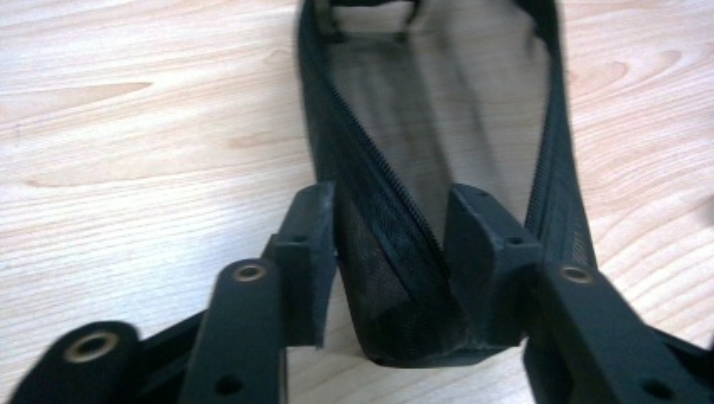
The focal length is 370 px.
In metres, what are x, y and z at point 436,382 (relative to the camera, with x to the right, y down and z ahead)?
(0.031, 0.069, 0.139)

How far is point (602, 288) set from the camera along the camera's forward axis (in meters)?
0.065

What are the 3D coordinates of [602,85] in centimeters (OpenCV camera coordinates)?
(15.6, -7.5, 23.1)

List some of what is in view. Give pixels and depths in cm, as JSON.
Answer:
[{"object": "open pouch", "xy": [438, 169], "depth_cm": 18.8}]

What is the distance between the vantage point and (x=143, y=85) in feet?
0.654

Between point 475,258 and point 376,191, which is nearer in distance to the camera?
point 475,258

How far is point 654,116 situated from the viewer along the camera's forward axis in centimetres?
22.1

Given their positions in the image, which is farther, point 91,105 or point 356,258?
point 91,105

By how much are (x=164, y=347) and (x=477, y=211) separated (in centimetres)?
7.2

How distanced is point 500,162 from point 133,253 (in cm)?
18.1

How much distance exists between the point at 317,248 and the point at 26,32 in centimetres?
25.2

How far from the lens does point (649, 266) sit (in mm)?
171

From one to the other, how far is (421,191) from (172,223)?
0.382 feet

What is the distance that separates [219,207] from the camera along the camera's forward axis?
167 millimetres

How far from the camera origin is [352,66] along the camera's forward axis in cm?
22.0

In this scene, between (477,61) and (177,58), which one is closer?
(177,58)

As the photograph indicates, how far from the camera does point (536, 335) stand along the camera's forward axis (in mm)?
70

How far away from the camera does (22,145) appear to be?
0.572 feet
